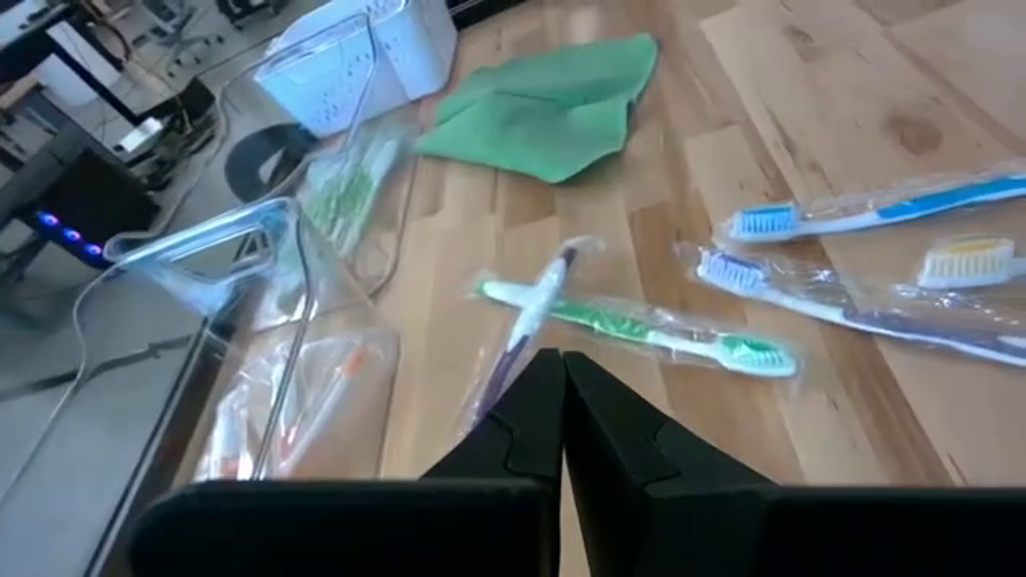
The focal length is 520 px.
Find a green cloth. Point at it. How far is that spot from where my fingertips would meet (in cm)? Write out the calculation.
Where the fingertips would meet: pixel (564, 383), depth ≈ 11.0 cm
Green cloth: pixel (533, 117), depth ≈ 39.6 cm
Ahead = object depth - fingertip depth = 39.6 - 11.0 = 28.6 cm
Right of the fingertips ≈ 0.3 cm
Down from the fingertips ≈ -15.2 cm
Straight-line distance = √(ahead² + right² + down²) = √(28.6² + 0.3² + (-15.2)²) = 32.4 cm
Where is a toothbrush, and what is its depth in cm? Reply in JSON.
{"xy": [749, 355], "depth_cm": 21.6}
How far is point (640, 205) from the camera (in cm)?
31.6
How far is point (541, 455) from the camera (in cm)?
6.4
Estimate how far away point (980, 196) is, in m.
0.225
